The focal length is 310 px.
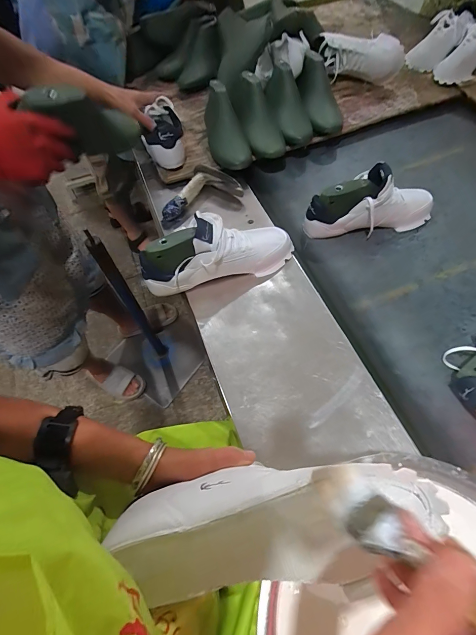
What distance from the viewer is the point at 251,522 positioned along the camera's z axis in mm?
263

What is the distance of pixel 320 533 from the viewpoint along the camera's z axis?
10.10 inches

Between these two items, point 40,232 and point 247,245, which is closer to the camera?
point 247,245

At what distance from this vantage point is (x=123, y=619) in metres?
0.188

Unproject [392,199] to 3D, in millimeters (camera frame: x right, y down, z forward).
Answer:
(324, -247, 658)

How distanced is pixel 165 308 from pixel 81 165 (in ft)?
3.345

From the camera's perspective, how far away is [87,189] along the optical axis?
1.836 metres

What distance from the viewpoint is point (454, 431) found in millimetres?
499

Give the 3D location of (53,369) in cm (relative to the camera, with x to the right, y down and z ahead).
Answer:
(-50.8, 14.3, 86.3)

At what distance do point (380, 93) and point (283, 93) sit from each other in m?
0.342

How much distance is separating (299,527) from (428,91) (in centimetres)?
118.1

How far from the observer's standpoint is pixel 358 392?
506mm

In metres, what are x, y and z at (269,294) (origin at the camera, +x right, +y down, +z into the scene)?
(0.061, -0.045, 0.619)

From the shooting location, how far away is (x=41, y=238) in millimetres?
747

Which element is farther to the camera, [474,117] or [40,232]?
[474,117]

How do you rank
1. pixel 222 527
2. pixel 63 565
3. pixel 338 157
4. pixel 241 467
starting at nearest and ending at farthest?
pixel 63 565
pixel 222 527
pixel 241 467
pixel 338 157

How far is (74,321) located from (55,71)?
1.936 feet

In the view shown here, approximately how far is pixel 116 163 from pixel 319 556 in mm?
1264

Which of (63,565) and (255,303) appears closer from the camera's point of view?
(63,565)

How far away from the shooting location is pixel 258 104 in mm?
760

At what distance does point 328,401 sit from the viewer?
1.653 ft

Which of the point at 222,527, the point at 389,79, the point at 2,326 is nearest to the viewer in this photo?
the point at 222,527

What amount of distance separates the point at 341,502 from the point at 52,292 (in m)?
0.760
